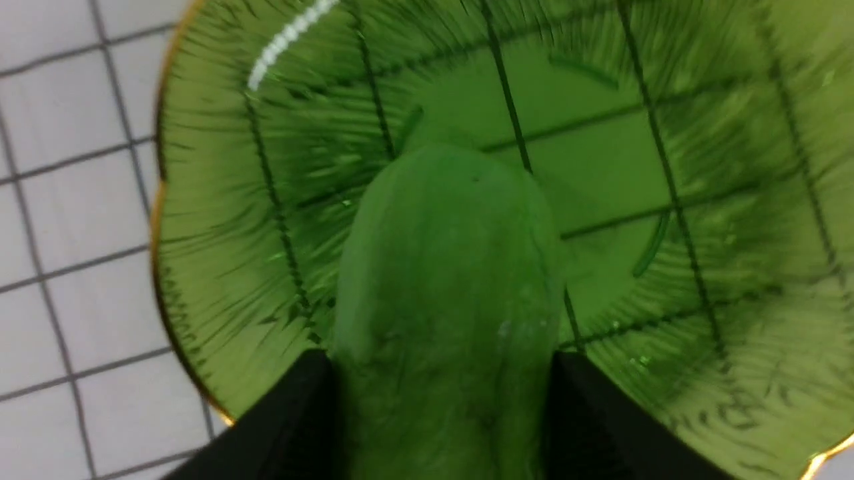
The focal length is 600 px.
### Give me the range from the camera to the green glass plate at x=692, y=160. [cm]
21.8 cm

